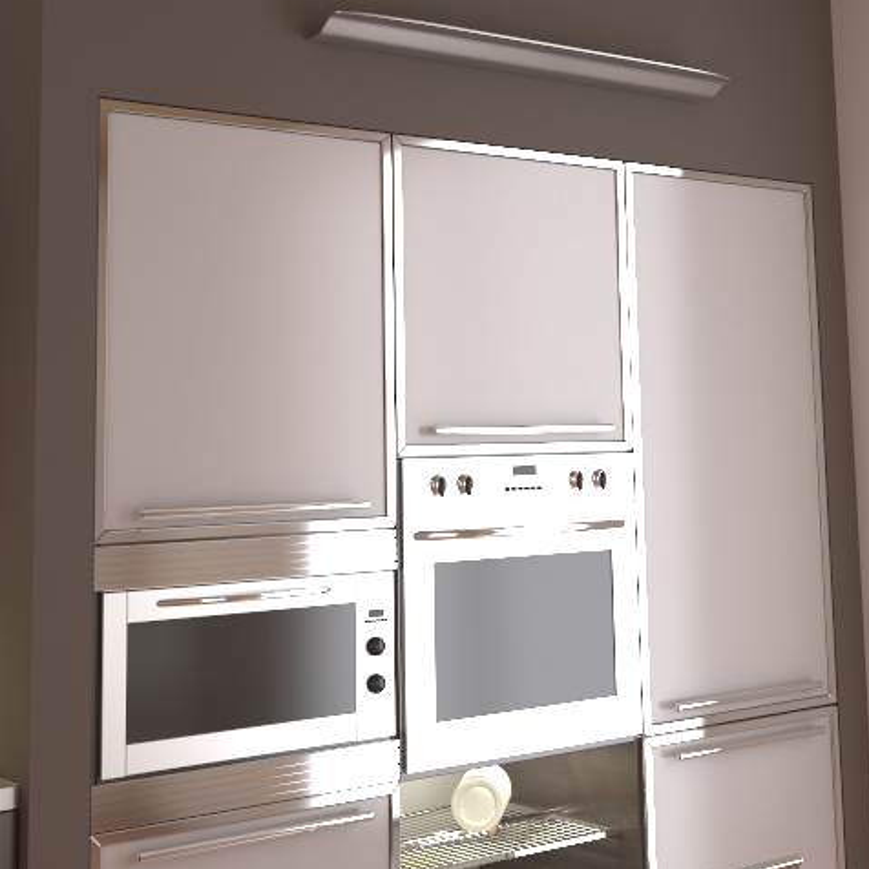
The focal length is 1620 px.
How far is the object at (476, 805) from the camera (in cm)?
343.8
